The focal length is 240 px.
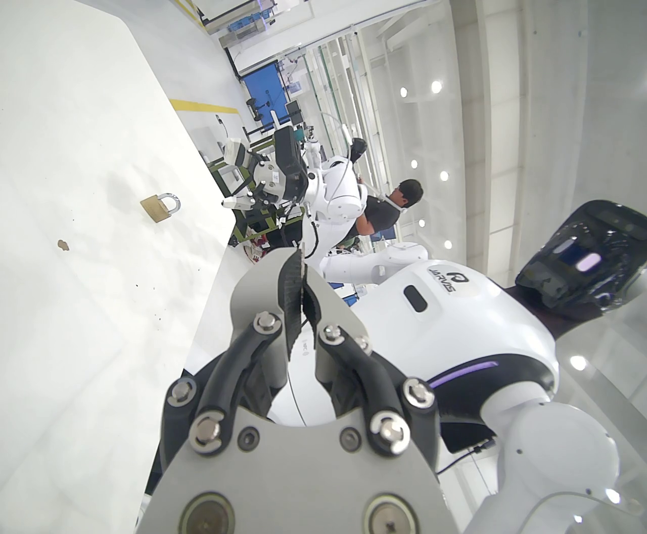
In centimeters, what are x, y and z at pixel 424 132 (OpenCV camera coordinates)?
(227.0, -263.0, 450.8)

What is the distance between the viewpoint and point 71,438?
0.694 feet

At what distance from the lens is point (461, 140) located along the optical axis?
12.388ft

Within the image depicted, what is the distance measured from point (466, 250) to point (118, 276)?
567.3 cm

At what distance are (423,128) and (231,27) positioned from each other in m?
4.08

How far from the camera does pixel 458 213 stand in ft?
15.05

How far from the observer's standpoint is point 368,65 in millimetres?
4649

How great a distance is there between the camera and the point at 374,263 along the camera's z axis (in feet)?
2.25

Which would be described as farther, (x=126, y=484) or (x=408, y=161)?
(x=408, y=161)

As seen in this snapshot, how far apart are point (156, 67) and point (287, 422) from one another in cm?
282.3

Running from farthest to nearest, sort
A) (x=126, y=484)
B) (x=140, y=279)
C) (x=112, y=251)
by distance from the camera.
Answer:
(x=140, y=279), (x=112, y=251), (x=126, y=484)

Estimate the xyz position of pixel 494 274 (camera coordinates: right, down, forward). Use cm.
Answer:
(346.5, 8.7, 430.6)

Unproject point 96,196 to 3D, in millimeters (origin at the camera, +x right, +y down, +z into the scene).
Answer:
(-305, -107, 337)

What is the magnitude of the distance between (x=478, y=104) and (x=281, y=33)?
145.70 inches

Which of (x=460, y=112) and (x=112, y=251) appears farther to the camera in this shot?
(x=460, y=112)

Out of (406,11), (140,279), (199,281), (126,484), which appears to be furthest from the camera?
(406,11)

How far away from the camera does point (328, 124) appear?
5426 millimetres

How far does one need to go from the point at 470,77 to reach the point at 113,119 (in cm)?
452.8

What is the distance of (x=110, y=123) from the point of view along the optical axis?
15.93 inches

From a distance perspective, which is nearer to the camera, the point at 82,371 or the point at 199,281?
the point at 82,371

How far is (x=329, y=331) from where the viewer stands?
88mm

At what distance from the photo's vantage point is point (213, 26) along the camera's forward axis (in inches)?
154.29

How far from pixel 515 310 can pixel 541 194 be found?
3829mm
